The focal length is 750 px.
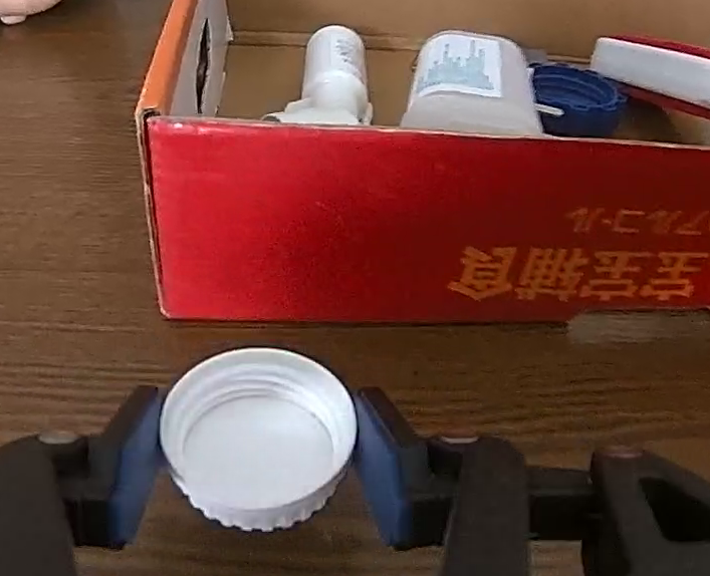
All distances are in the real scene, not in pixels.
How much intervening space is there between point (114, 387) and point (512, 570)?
156 millimetres

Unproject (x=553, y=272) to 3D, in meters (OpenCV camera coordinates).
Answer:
(0.060, -0.004, 0.223)

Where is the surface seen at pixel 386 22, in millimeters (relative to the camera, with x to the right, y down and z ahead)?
(19, -145, 394)

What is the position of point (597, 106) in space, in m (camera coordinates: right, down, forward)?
(0.112, -0.080, 0.324)

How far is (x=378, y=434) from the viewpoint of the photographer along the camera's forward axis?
0.123 m

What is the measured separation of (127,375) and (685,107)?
267 millimetres

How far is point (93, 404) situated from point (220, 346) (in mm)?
42

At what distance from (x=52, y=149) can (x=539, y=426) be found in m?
0.226

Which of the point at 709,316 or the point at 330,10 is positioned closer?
the point at 709,316

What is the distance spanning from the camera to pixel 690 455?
20.2 cm

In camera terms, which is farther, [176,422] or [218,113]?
[218,113]

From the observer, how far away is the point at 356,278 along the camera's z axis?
21.8 cm

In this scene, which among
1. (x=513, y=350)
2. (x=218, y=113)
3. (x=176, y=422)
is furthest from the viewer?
(x=218, y=113)

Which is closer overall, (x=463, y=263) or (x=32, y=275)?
(x=463, y=263)

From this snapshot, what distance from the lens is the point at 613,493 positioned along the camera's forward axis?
0.297 ft

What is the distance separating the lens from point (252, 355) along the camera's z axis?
156mm

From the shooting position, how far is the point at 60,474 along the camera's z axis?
9.6 cm

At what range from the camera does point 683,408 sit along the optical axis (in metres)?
0.216

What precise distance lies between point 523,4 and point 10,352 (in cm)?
32.5

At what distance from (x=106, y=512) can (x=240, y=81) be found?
294 mm

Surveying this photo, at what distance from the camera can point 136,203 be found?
0.895 ft

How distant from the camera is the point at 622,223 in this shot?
0.692ft

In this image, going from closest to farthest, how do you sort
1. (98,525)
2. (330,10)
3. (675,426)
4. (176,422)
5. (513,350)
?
(98,525), (176,422), (675,426), (513,350), (330,10)
